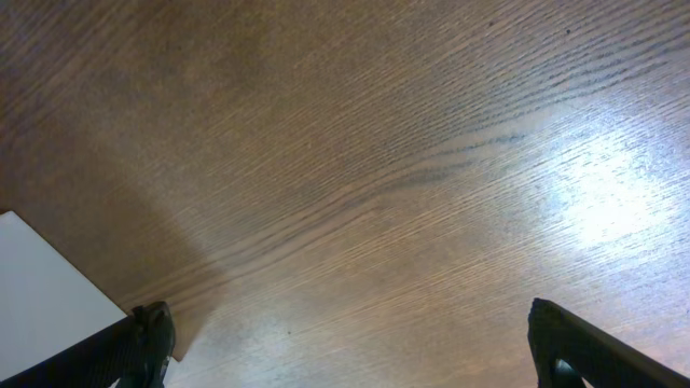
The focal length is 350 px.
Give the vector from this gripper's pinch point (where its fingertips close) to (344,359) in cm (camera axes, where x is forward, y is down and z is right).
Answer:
(21.5, 11.3, 0.2)

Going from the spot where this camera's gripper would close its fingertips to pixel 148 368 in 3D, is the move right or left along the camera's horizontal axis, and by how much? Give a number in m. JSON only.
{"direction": "left", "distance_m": 0.047}

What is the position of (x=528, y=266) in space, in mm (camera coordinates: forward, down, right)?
(252, 54, 135)

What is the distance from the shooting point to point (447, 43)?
191mm

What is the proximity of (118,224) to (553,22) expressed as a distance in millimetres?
314

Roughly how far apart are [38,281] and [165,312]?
241mm

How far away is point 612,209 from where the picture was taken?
227mm

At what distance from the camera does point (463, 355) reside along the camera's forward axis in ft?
0.974

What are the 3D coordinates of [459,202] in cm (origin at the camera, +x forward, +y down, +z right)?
(23.3, 0.6, 7.9)

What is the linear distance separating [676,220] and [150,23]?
0.350 meters

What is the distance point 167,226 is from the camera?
0.854 ft

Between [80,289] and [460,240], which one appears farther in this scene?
[80,289]

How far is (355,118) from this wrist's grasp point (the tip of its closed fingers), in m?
0.143

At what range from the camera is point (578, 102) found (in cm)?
20.0

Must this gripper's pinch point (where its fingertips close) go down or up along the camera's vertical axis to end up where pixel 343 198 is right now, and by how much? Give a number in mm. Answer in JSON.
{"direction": "up", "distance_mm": 31}

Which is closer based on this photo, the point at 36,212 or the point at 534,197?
the point at 534,197

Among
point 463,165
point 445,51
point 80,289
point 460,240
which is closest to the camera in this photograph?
point 445,51

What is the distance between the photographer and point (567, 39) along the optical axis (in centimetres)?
18.6

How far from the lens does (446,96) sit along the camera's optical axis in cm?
20.3

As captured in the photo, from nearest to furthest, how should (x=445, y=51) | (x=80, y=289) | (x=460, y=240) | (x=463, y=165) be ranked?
(x=445, y=51), (x=463, y=165), (x=460, y=240), (x=80, y=289)

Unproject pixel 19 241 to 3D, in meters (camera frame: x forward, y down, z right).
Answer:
(0.258, 0.037, -0.239)

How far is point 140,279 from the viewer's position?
0.940ft

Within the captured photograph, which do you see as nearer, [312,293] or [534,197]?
[534,197]

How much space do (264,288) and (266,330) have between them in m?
0.048

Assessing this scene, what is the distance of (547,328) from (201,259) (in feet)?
0.807

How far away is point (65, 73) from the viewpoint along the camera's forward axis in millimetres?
215

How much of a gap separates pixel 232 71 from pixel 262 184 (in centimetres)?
7.4
